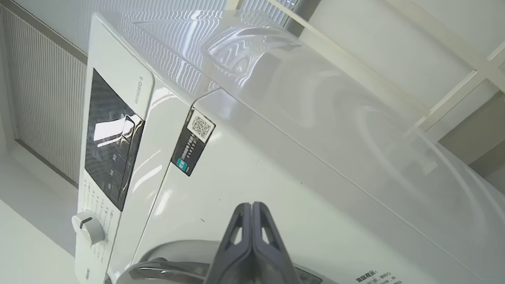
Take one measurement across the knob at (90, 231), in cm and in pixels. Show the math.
Real size ≈ 5.3 cm
Edge pixels: (78, 212), (97, 242)
Size in the image = √((97 - 78)² + (242 - 212)²) = 36 px
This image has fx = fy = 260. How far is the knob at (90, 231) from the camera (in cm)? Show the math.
Depth = focal length · real size / size in the image = 260 · 5.3 / 36 = 38.3 cm
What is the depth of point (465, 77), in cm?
72.6
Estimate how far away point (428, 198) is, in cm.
27.7
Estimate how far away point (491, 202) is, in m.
0.396
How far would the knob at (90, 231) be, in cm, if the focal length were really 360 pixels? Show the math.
Depth = focal length · real size / size in the image = 360 · 5.3 / 36 = 53.0 cm
